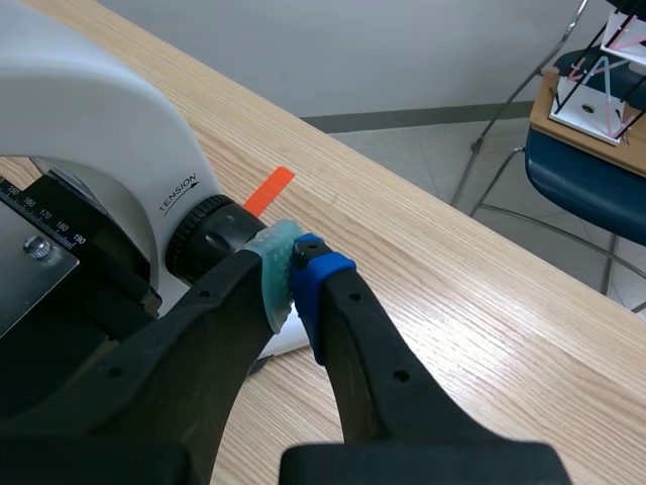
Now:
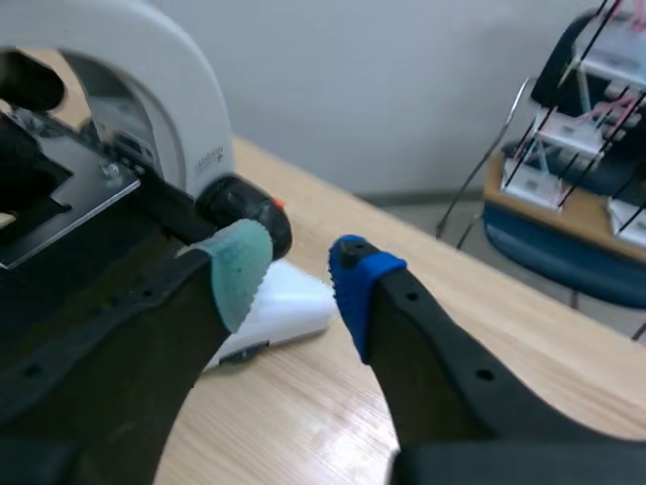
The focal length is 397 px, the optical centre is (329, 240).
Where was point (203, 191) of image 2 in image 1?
[175, 229]
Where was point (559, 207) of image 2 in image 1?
[617, 139]
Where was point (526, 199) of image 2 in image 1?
[578, 128]
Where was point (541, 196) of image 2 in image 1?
[596, 125]
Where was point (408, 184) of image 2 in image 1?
[443, 100]
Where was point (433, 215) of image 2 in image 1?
[469, 133]
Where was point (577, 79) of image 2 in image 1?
out of view
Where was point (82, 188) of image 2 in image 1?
[10, 278]
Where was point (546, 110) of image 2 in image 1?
[622, 18]
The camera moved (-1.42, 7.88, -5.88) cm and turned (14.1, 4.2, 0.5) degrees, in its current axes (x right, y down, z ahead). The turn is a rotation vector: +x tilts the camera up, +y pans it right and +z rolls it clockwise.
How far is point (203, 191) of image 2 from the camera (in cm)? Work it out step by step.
In image 1: (175, 229)
Lens distortion: small
Corrected for the turn = (175, 229) rotated by (-14.1, -4.2, -0.5) degrees = (136, 331)
Disparity in y = 331 - 191 = 140 px
Pixels from centre = 331 - 240 = 91 px
Depth = (focal length * move down - pixels from centre * move ahead) / disparity = (397 * 7.88 - 91 * (-5.88)) / 140 = (3128.36 - (-535.08)) / 140 = 3663.44 / 140 = 26.2 cm
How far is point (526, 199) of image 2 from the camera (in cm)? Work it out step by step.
In image 1: (578, 128)
Lens distortion: small
Corrected for the turn = (578, 128) rotated by (-14.1, -4.2, -0.5) degrees = (530, 229)
Disparity in y = 229 - 199 = 30 px
Pixels from centre = 229 - 240 = -11 px
Depth = (focal length * move down - pixels from centre * move ahead) / disparity = (397 * 7.88 - (-11) * (-5.88)) / 30 = (3128.36 - 64.68) / 30 = 3063.68 / 30 = 102.1 cm
